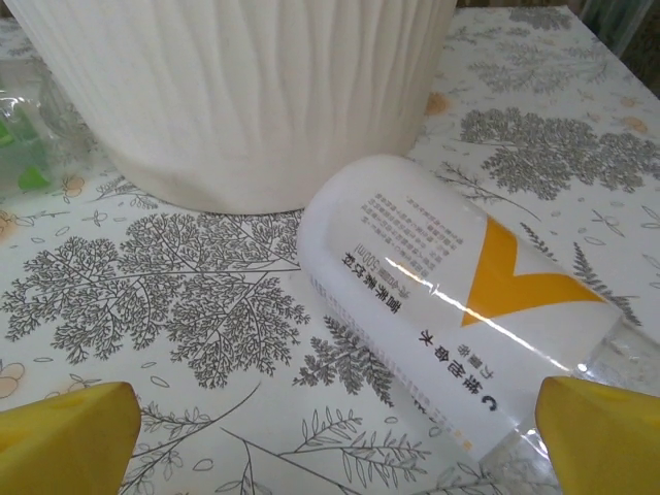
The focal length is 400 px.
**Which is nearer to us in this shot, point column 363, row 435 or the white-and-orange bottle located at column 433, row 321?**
The white-and-orange bottle located at column 433, row 321, it seems.

